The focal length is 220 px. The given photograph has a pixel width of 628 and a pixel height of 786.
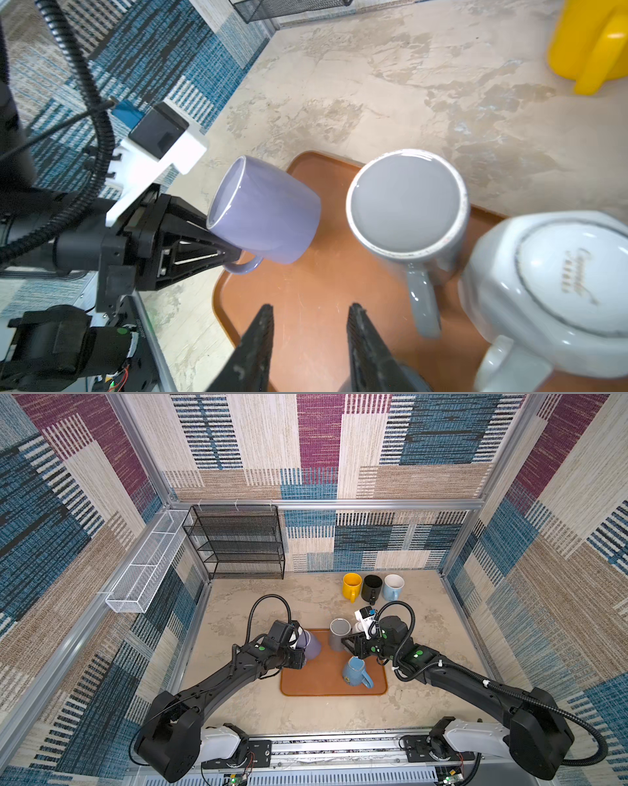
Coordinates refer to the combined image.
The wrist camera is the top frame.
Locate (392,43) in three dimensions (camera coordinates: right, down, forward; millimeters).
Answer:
(139, -251, 388)

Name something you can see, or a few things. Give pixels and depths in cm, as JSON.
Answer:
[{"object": "grey mug", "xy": [406, 204], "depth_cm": 14.7}, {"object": "white mug", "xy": [557, 278], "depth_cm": 10.3}, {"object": "purple mug", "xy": [268, 216], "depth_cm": 19.9}]

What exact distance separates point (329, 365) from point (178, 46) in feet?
2.315

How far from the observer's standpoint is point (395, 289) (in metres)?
0.230

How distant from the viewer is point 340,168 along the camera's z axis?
32.6 cm

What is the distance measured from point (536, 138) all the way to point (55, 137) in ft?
2.633

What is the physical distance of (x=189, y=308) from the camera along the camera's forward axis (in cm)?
35.8

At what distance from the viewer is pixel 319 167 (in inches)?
13.61

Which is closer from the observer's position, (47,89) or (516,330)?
(516,330)

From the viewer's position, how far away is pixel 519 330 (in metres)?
0.111

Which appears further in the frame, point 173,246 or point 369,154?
point 369,154

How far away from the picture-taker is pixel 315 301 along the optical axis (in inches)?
10.37

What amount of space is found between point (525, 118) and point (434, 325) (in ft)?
0.790

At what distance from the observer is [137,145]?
0.157 meters

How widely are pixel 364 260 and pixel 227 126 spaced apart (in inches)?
18.20

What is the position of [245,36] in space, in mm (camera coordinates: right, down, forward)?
(-204, -451, 656)

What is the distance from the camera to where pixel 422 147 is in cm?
28.3

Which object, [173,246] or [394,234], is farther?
[173,246]
